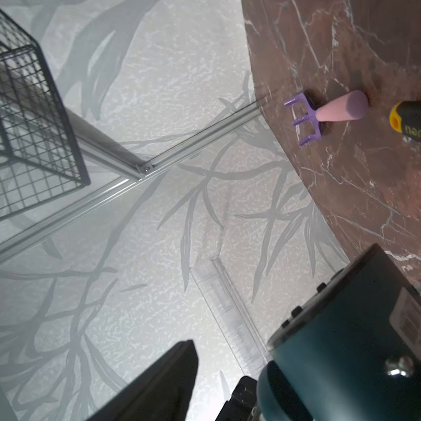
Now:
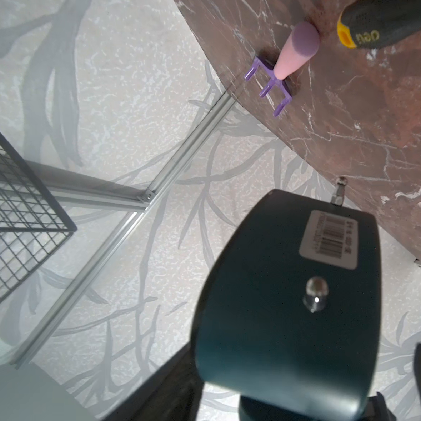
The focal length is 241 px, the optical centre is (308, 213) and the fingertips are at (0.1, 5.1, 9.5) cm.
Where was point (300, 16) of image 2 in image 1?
[357, 83]
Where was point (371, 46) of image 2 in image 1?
[413, 137]
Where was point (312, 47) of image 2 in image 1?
[361, 112]
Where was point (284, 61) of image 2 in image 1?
[330, 110]
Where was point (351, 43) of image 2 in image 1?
[399, 128]
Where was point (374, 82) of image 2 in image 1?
[401, 158]
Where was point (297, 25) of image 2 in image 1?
[355, 92]
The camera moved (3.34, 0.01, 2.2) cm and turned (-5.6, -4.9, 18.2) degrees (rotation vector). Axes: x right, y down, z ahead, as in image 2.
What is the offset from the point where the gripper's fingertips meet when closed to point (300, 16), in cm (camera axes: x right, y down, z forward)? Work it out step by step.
In image 1: (357, 83)
Lens distortion: small, but non-square pixels can throw off triangulation
Depth ≈ 21.0 cm
Right of the camera ≈ -0.7 cm
Down from the camera ≈ -16.0 cm
Offset = (right, down, depth) - fingertips = (-0.7, -16.0, 21.0) - (0.1, 5.1, 9.5) = (-0.8, -21.1, 11.5) cm
If I closed now, would that point be between the fingertips? no
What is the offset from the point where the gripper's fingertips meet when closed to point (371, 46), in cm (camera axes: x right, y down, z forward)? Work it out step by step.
In image 1: (413, 137)
Lens distortion: small
With the camera's turn undone = (413, 137) rotated by (5.6, 4.9, -18.2) degrees = (408, 72)
Parallax in x = 408 - 371 = 37 px
Pixels from centre = 408 - 308 = 100 px
Depth = (focal length · move right - pixels from centre · move ahead) / parallax = (241 · 3.34 - 100 · 2.2) / 37 = (804.94 - 220) / 37 = 584.94 / 37 = 15.8 cm
Right of the camera ≈ 4.2 cm
Down from the camera ≈ -10.2 cm
Offset = (right, down, depth) - fingertips = (4.2, -10.2, 15.8) - (0.1, 5.1, 9.5) = (4.1, -15.3, 6.3) cm
If I closed now, would that point be between the fingertips? no
